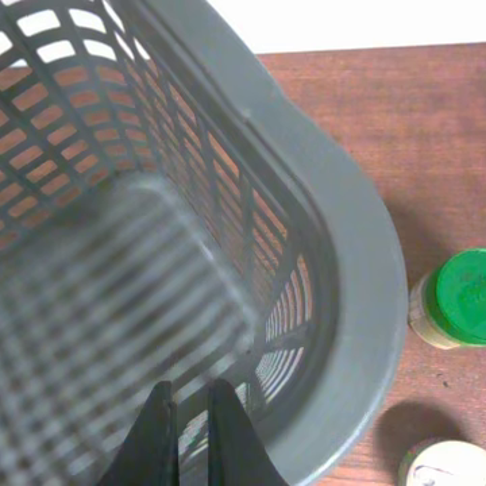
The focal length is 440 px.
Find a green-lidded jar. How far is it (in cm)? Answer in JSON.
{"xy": [477, 297], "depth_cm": 30.0}
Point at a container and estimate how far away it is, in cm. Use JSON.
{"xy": [444, 463], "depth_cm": 31.9}
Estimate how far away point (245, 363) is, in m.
0.368
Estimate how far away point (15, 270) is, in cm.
43.7
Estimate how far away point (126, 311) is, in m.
0.405
